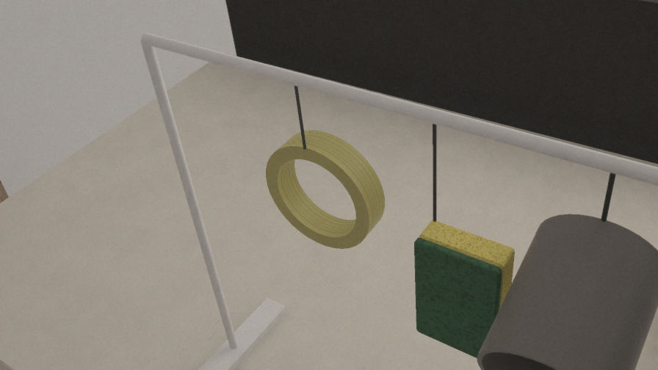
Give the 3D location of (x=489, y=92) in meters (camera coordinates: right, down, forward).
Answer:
(0.271, -0.155, 1.163)

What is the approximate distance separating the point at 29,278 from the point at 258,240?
1.041 ft

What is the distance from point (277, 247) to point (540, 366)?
550mm

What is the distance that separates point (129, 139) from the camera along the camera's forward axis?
1198 mm

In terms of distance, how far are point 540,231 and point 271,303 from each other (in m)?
0.48

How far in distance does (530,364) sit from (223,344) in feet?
1.49

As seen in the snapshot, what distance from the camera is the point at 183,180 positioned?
64.7 cm

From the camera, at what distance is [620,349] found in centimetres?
37.0

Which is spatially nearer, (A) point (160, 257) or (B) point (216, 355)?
(B) point (216, 355)

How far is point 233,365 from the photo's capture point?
788 mm

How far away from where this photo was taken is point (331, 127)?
116.6 centimetres

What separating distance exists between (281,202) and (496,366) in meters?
0.23

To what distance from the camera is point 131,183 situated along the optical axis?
1.09m

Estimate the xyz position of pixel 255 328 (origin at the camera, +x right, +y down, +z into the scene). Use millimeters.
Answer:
(-87, 171, 823)

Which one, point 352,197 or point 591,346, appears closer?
point 591,346

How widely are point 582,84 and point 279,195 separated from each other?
0.67m

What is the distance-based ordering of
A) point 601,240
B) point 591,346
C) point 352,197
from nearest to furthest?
point 591,346, point 601,240, point 352,197

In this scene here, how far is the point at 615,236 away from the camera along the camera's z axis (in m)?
0.40

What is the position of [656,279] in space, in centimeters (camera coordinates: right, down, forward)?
(18.7, 5.4, 39.5)

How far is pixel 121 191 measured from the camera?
1.08 m

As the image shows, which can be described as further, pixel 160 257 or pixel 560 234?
pixel 160 257

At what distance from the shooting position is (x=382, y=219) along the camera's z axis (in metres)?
0.97

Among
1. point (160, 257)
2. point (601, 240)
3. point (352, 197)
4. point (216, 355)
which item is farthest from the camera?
point (160, 257)
